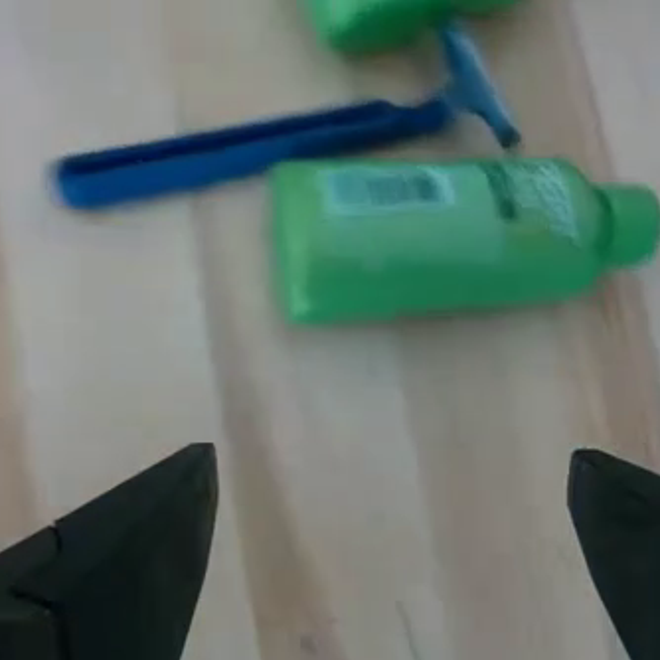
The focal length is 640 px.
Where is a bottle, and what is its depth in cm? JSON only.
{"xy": [408, 238], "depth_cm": 14.2}
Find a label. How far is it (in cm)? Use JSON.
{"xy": [364, 190], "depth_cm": 14.2}
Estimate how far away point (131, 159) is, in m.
0.152
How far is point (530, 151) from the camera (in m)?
0.185
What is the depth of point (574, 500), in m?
0.108
